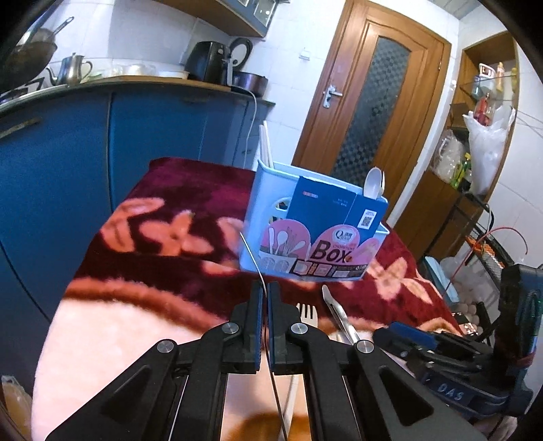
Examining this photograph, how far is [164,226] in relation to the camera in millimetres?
259

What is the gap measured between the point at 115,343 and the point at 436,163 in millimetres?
1540

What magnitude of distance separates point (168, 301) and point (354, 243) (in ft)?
0.688

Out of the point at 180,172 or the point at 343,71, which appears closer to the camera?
the point at 180,172

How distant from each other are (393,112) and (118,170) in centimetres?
158.5

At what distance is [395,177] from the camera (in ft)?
4.269

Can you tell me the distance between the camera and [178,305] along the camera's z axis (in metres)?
0.174

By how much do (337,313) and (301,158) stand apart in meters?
1.412

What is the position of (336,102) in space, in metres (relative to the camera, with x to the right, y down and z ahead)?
(0.474, -0.887, 1.184)

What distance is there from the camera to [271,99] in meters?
1.325

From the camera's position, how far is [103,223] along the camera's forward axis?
49.9 cm

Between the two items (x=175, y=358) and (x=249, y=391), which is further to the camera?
(x=249, y=391)

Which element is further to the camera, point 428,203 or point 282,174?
point 428,203

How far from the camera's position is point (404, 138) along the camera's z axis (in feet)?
3.757

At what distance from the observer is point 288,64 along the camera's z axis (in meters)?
1.149

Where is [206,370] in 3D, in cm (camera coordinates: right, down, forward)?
(-1.9, 4.4, 5.4)

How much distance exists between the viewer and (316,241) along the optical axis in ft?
0.724

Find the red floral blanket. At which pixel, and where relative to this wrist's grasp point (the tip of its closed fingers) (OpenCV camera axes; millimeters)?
[170, 210], offset (-143, -66, 155)
